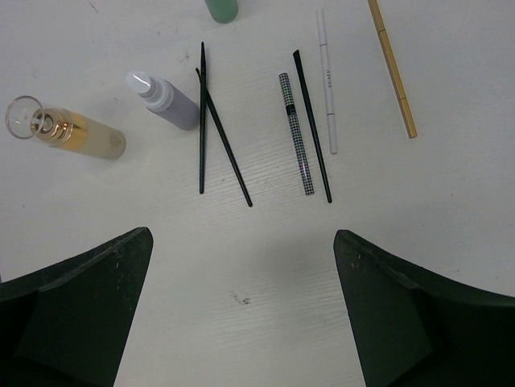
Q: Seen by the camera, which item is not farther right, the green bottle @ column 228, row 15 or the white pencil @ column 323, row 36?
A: the green bottle
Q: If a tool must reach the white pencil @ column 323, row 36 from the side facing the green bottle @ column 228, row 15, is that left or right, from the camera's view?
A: left
